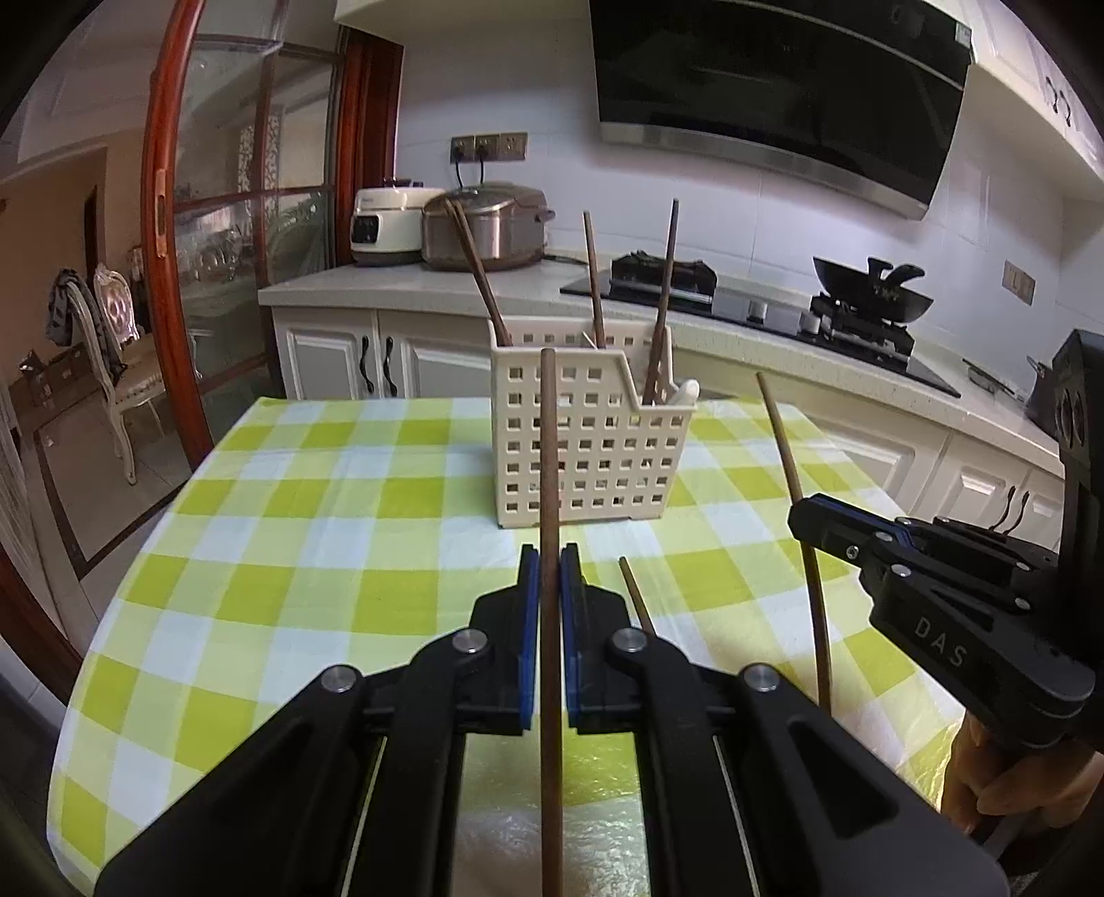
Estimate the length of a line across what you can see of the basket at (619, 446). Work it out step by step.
Physical size ≈ 15.9 cm
Opposite edges: (591, 321), (595, 520)
Apparent size = √((595 - 591)² + (520 - 321)²) = 199 px
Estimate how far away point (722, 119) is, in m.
0.71
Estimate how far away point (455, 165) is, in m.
1.09
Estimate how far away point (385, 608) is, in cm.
25.5
